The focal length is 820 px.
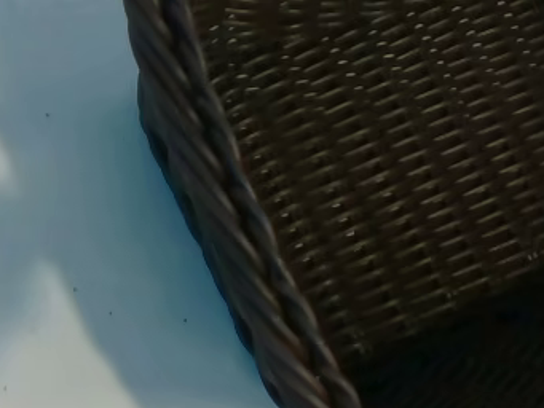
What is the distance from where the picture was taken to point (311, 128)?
1.147 feet

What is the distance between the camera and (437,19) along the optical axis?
377 mm

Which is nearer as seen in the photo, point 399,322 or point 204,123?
point 204,123

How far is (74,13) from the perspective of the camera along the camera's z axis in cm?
34.6

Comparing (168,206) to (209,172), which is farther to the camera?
(168,206)

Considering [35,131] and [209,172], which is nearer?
[209,172]

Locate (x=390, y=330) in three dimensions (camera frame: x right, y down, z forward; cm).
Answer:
(4.8, 5.1, 33.5)

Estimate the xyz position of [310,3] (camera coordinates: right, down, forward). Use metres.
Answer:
(0.016, -0.085, 0.348)

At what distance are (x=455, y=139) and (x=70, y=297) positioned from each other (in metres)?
0.18

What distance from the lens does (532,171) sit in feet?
1.21

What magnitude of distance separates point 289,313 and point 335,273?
0.11 m

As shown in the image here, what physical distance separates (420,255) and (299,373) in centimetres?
13.4

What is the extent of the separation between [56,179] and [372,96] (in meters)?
0.14

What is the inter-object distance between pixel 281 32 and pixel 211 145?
132 millimetres

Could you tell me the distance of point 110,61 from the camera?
34.7 centimetres

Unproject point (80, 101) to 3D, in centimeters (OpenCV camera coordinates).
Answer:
(-7.8, -4.2, 33.9)

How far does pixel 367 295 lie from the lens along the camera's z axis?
337mm

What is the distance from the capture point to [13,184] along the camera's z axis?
323mm

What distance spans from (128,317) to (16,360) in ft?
0.14

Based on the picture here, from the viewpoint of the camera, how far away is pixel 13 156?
0.33m

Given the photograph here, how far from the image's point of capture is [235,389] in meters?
0.34
